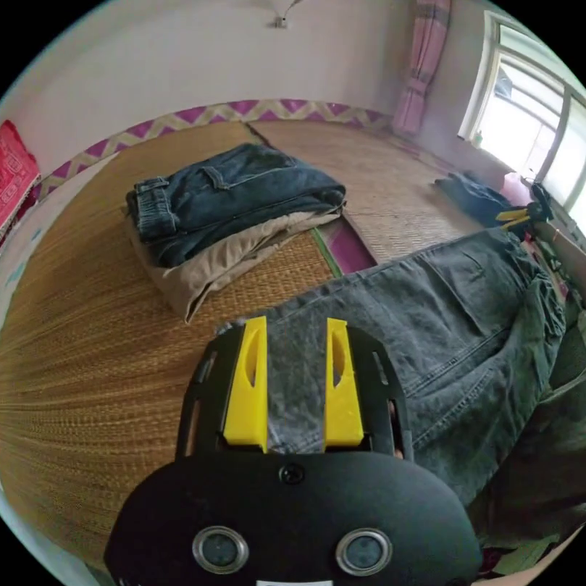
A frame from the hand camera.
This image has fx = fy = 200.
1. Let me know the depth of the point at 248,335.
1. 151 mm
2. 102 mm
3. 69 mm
2. 102 mm
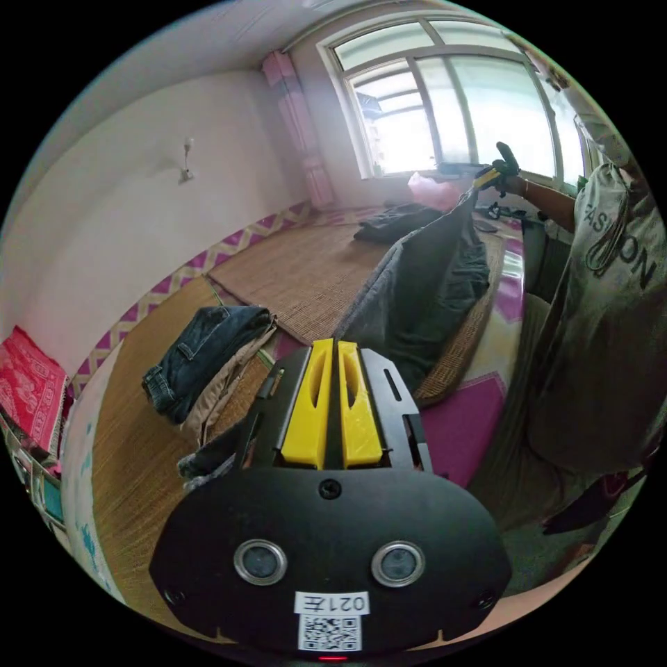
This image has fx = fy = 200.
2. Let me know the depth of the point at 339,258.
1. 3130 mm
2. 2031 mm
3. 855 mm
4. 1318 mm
3. 855 mm
